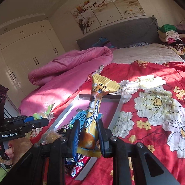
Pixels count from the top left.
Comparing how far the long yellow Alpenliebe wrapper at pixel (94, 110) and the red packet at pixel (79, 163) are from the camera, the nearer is the long yellow Alpenliebe wrapper.
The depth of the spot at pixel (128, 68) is 565 millimetres.
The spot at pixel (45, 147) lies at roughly 62 millimetres from the camera.
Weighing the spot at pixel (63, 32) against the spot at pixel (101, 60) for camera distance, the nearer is the spot at pixel (101, 60).
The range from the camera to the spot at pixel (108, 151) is 63 millimetres.
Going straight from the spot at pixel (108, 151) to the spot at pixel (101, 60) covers 837 millimetres.
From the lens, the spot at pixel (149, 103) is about 249 millimetres away.
